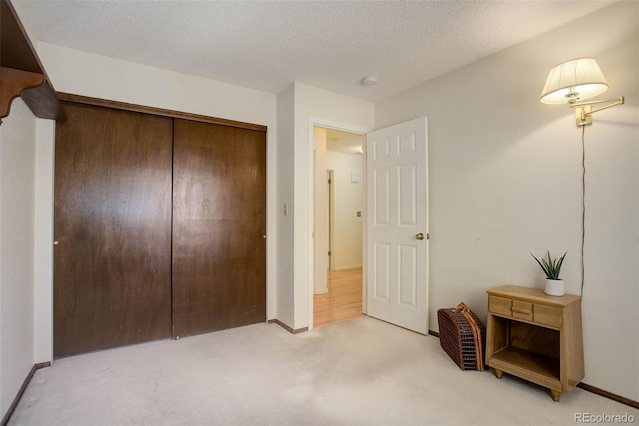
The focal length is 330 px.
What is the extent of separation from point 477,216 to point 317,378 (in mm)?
1823

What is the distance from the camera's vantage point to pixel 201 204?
10.1 ft

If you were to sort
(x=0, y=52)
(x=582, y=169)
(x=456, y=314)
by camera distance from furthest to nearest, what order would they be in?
1. (x=456, y=314)
2. (x=582, y=169)
3. (x=0, y=52)

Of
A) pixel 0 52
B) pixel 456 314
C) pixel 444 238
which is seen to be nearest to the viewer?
pixel 0 52

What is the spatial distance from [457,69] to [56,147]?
335cm

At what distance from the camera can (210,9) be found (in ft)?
6.70

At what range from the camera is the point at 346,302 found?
4246 millimetres

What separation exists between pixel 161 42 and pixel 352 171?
16.5 feet

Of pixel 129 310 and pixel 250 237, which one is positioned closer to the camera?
pixel 129 310

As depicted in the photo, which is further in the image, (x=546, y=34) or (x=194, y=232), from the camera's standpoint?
(x=194, y=232)

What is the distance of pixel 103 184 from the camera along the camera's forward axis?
8.72 ft

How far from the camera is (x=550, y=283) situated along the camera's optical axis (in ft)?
7.04

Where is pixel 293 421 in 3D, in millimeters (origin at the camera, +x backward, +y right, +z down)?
(-1761, -142, 1121)

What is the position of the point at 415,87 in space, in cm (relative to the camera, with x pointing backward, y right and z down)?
(-329, 97, -126)

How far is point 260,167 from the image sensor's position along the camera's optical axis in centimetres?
341

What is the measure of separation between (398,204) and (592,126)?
1.60m

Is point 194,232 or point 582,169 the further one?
point 194,232

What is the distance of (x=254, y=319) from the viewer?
11.0ft

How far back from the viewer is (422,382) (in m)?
2.19

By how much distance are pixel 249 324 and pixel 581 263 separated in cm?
282

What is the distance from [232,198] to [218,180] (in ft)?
0.72

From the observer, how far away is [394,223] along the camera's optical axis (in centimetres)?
335

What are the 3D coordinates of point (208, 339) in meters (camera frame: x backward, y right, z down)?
(-2.93, -1.00, 1.13)
